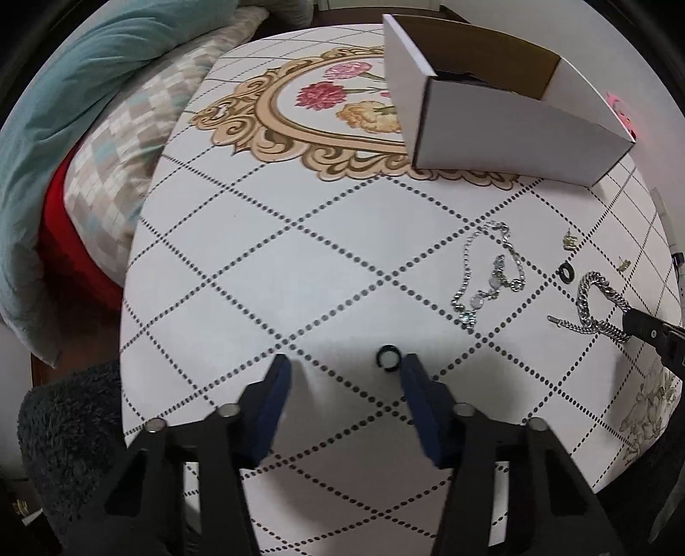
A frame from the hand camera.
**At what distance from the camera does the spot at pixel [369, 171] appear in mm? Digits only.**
153

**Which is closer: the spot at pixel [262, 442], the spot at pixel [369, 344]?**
spot at pixel [262, 442]

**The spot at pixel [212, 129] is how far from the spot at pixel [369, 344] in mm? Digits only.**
221

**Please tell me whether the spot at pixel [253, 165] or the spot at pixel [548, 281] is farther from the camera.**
spot at pixel [253, 165]

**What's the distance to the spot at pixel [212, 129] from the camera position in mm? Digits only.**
180

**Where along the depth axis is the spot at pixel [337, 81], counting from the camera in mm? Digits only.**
182

